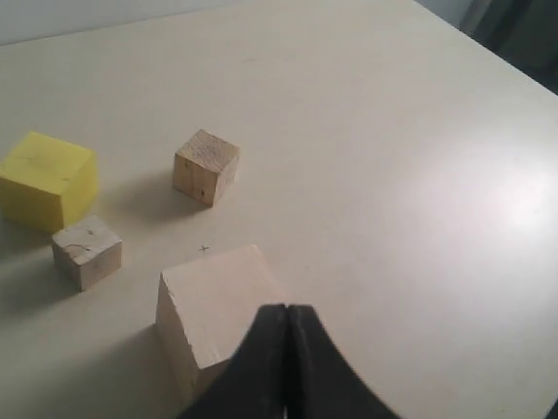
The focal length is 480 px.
For the smallest cube near column 87, row 248, the width is 2.1 inches.
From the lens, the smallest cube near column 87, row 248 is about 15.4 inches away.
